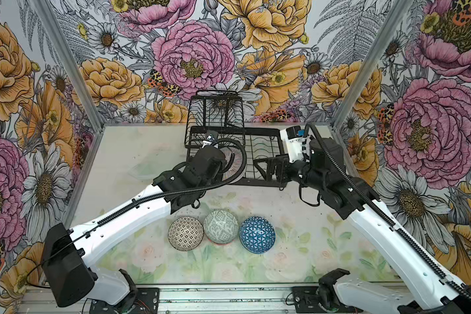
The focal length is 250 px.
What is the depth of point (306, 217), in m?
0.932
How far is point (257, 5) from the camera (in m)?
0.869
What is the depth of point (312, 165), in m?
0.575
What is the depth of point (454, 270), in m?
0.684
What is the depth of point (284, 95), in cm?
115.2
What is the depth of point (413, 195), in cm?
82.2
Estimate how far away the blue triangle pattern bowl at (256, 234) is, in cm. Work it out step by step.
Real size ≈ 12.7 cm
Edges: (243, 248), (270, 221)
Size in the image = √((270 − 243)² + (248 − 221)²) = 38 px
Distance = focal length × real size ÷ size in the image = 250 × 12.7 ÷ 38 = 83.6 cm
